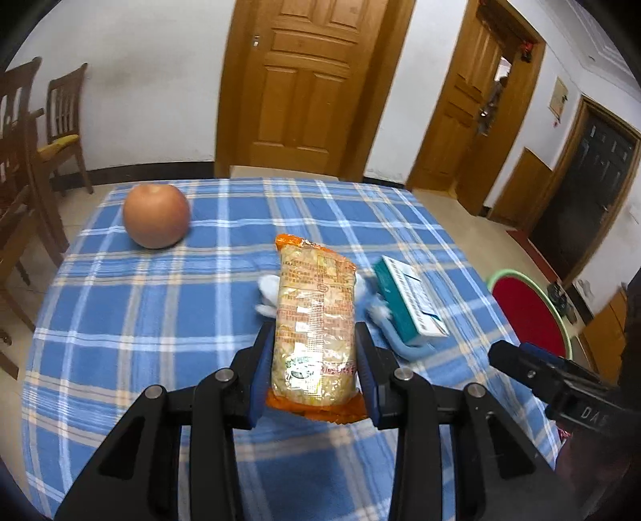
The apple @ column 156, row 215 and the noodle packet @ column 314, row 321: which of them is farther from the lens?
the apple
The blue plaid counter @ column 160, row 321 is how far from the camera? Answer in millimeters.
170 mm
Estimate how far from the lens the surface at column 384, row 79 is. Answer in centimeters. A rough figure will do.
111 cm
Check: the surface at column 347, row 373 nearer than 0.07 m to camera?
no
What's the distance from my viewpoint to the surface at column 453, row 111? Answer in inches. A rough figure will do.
61 in
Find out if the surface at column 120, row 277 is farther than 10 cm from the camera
yes
